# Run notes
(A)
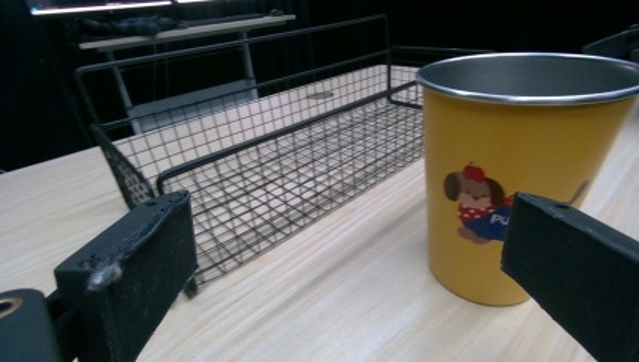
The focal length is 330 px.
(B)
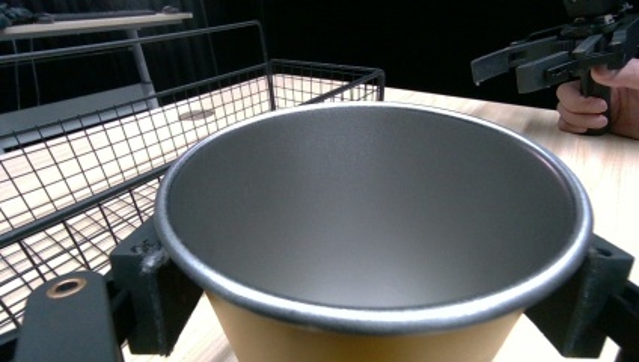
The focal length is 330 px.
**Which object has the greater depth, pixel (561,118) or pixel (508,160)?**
pixel (561,118)

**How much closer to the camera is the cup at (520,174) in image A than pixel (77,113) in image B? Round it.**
1.60 meters

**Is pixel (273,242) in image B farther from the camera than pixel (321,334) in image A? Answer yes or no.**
no

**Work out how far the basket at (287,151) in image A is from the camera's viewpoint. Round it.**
roughly 0.36 meters

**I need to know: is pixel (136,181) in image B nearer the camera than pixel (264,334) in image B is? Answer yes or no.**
no

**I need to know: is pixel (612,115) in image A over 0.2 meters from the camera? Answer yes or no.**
no

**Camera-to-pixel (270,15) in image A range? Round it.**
roughly 1.81 meters

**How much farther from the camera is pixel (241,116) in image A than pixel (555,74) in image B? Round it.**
0.23 meters

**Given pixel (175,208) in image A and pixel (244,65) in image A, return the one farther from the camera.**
pixel (244,65) in image A

